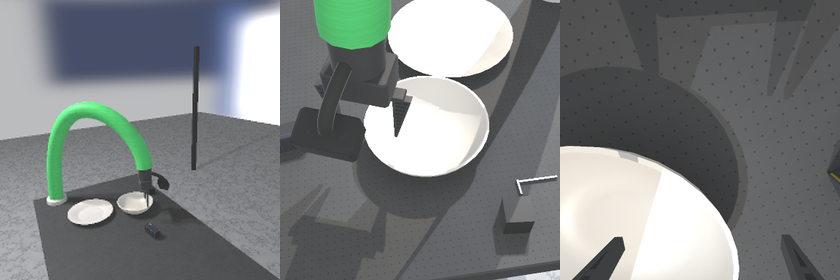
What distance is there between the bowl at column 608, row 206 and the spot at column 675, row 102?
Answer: 8.8 centimetres
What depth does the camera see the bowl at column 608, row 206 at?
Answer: 15.0 centimetres
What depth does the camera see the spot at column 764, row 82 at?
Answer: 12.0 centimetres
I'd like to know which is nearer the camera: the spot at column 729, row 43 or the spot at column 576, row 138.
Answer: The spot at column 729, row 43
